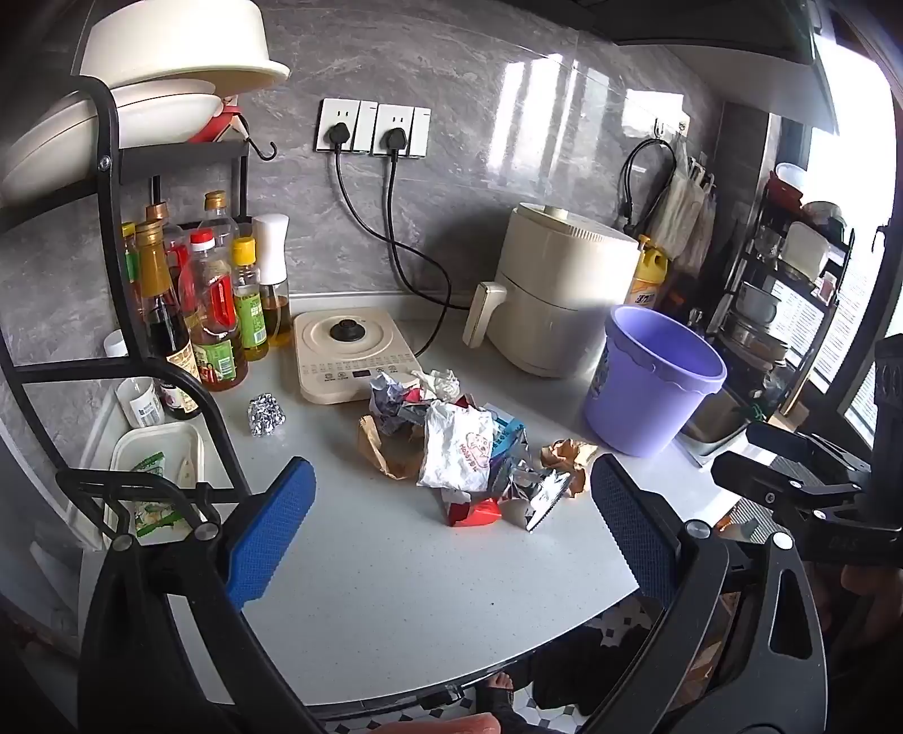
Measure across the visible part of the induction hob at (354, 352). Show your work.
Real size ~ 16.9 cm
Edge pixels: (296, 361), (409, 345)
Apparent size = sqrt((409 - 296)**2 + (361 - 345)**2) = 114 px
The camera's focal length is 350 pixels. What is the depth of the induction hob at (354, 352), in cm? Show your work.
Distance = focal length * real size / apparent size = 350 * 16.9 / 114 = 51.9 cm
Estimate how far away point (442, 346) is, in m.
0.593
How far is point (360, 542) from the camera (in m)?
0.286
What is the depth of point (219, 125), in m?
0.219
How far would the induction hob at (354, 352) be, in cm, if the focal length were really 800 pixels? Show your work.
Distance = focal length * real size / apparent size = 800 * 16.9 / 114 = 118.6 cm
